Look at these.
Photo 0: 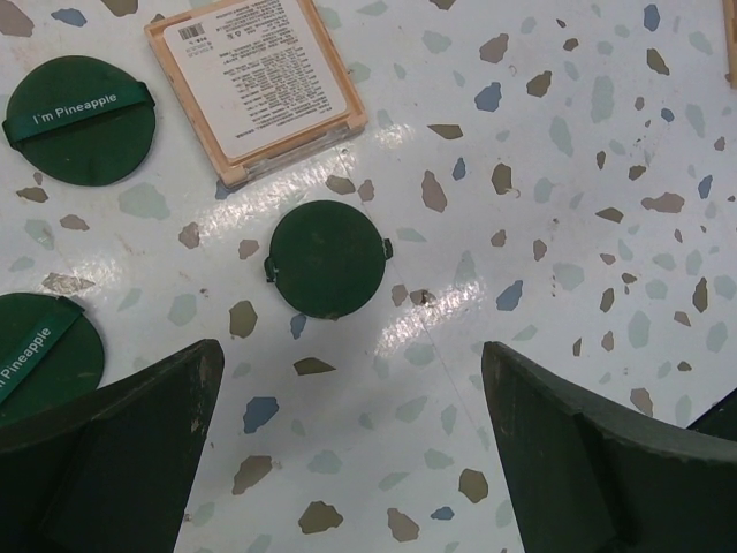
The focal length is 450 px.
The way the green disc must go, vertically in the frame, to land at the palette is up.
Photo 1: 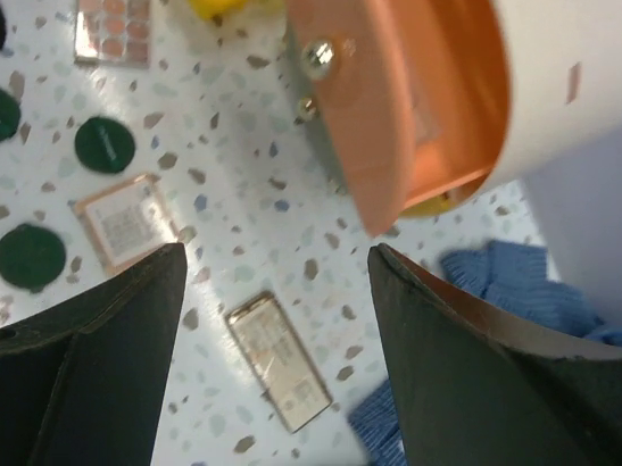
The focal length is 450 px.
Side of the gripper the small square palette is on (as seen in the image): left
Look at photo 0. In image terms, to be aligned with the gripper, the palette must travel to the right.
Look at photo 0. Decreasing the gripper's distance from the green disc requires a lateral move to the left.
